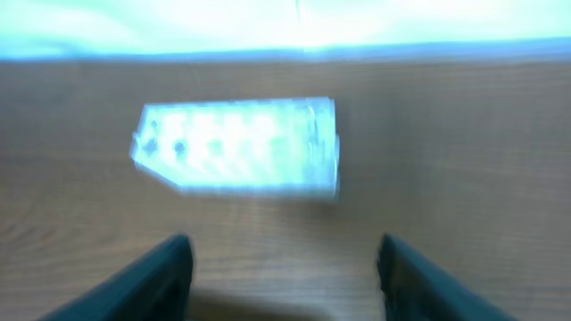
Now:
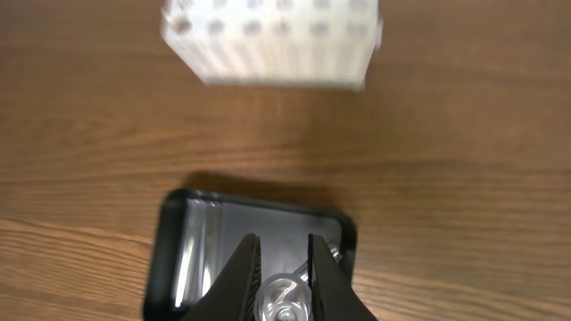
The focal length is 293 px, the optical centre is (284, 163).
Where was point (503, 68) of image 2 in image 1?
[484, 168]
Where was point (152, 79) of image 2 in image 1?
[133, 186]
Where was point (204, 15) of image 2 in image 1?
[172, 136]
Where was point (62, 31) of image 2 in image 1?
[60, 142]
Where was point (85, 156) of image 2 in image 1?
[57, 267]
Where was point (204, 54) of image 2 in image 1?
[176, 168]
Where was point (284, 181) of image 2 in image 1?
[258, 297]
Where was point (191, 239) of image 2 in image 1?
out of view
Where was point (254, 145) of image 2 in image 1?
[228, 256]
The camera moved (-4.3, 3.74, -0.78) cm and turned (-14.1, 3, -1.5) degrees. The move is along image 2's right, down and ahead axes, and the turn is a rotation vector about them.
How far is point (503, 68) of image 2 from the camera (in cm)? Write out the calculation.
Same point in image 1: (484, 168)
Lens distortion: small
With the camera's turn undone = (484, 168) rotated by (14.1, -3, 1.5) degrees = (467, 101)
Parallax in x = 467 - 503 = -36 px
Pixels from centre = 467 - 284 = 183 px
Depth = (focal length · move right - pixels from centre · move ahead) / parallax = (293 · (-4.3) - 183 · (-0.78)) / (-36) = (-1259.9 - (-142.74)) / (-36) = -1117.16 / (-36) = 31.0 cm
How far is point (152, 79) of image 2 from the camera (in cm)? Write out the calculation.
Same point in image 1: (133, 186)
Lens distortion: small
With the camera's turn undone = (133, 186) rotated by (14.1, -3, 1.5) degrees = (111, 109)
Parallax in x = 111 - 152 = -41 px
Pixels from centre = 111 - 284 = -173 px
Depth = (focal length · move right - pixels from centre · move ahead) / parallax = (293 · (-4.3) - (-173) · (-0.78)) / (-41) = (-1259.9 - 134.94) / (-41) = -1394.84 / (-41) = 34.0 cm
